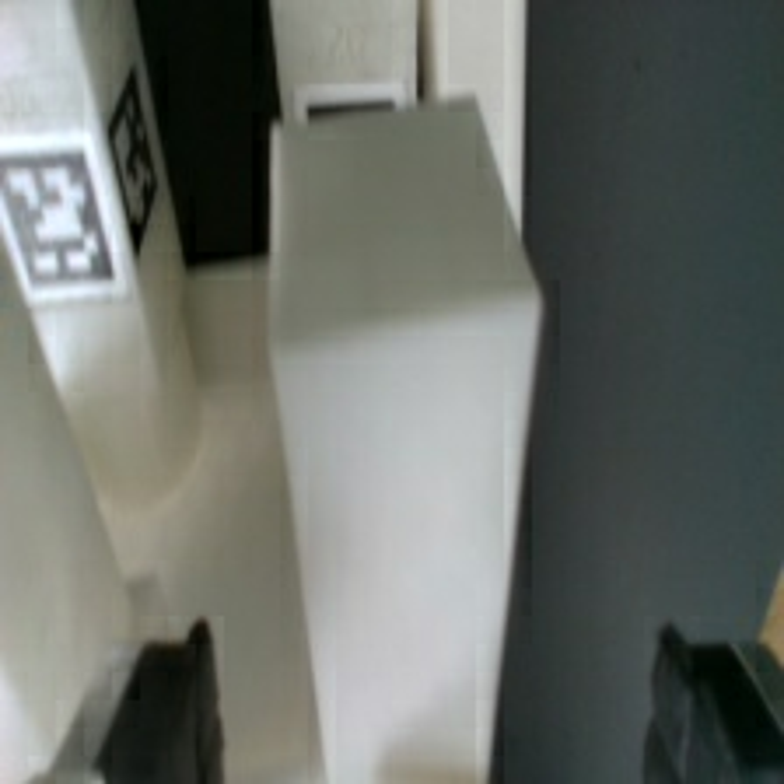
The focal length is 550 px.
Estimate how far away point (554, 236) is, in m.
0.185
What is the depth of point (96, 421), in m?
0.161
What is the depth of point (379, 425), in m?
0.073
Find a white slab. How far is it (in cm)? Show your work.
Position in the image: (404, 306)
Edge pixels: (285, 442), (523, 442)
Size in pixels = 523 - 285 = 238 px
Real size: about 3.3 cm
Distance = focal length * real size / size in pixels = 550 * 3.3 / 238 = 7.6 cm
